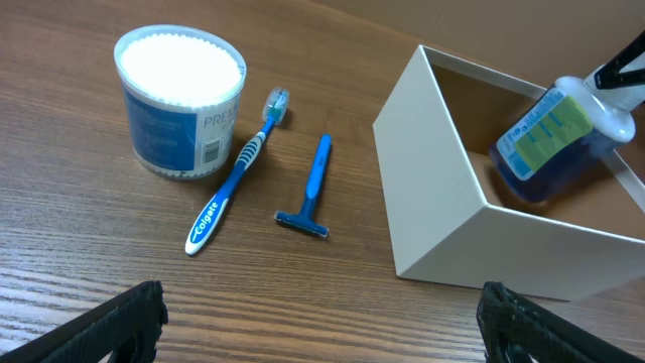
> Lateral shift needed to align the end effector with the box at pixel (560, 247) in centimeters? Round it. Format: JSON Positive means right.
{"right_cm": 16}
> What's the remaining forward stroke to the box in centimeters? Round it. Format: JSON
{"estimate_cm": 11}
